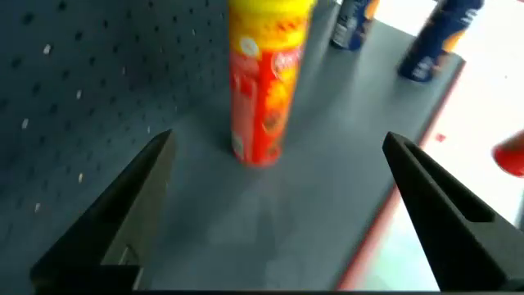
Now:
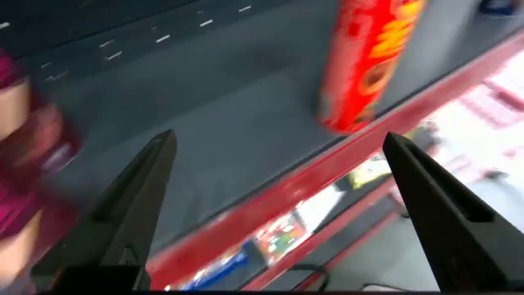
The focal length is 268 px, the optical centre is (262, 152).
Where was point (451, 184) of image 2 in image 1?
on the gripper
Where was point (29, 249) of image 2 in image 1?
out of view
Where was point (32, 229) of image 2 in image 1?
out of view
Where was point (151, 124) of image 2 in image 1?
out of view
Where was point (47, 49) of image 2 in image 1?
out of view
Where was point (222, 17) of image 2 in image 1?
[133, 139]
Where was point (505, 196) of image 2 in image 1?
hidden
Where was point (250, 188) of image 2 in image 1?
out of view
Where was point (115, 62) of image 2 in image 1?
out of view
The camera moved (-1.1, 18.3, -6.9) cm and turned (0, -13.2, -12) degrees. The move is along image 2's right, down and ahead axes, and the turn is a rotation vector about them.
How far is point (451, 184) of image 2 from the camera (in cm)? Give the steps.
In image 1: it moves with the camera, so can't triangulate
Depth ≈ 9.4 cm
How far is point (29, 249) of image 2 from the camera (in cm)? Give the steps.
In image 1: out of view, so can't triangulate
Depth ≈ 16.2 cm
